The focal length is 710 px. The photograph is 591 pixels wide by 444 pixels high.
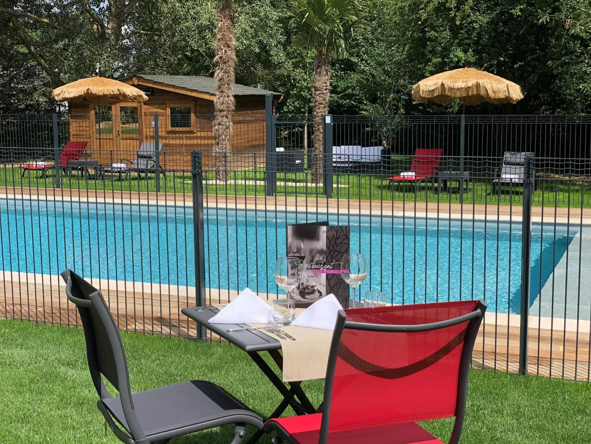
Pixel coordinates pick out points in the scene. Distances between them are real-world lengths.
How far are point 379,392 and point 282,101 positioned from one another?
26.8 m

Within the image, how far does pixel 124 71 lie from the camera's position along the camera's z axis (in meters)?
27.2

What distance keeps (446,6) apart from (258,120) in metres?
7.53

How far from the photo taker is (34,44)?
89.4 ft

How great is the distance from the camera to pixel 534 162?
16.1 ft

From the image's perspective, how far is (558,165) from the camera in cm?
1942

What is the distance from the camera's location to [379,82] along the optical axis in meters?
24.0

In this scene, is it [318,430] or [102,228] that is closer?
[318,430]

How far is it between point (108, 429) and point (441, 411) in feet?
7.18

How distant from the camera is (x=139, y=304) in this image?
22.2 ft

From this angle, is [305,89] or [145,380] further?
[305,89]

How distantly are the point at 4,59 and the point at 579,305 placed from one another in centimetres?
2486

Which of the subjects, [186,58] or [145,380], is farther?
[186,58]

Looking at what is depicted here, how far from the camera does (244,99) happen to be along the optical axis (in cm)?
2344

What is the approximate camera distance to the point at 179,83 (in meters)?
21.1

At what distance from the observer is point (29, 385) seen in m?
4.72

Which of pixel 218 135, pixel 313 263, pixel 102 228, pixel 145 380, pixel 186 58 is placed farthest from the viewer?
pixel 186 58

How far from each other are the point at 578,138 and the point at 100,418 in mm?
19057

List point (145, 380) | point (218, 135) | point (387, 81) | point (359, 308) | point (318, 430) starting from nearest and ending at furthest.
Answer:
point (359, 308) → point (318, 430) → point (145, 380) → point (218, 135) → point (387, 81)

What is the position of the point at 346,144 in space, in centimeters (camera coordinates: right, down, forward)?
(167, -253, 2348)

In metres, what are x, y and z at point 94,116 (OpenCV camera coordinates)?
(-5.70, -2.99, 20.22)

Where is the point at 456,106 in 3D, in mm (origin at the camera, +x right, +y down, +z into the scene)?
(4831, -3446, 21359)

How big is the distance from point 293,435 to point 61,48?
26911 mm
